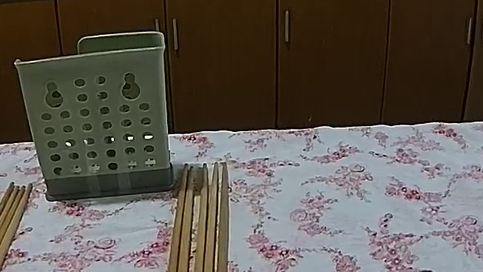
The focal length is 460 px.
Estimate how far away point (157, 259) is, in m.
0.34
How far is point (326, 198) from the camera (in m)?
0.42
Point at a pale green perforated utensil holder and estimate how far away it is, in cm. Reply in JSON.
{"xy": [102, 130], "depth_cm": 39.8}
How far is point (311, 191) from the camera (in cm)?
42.9
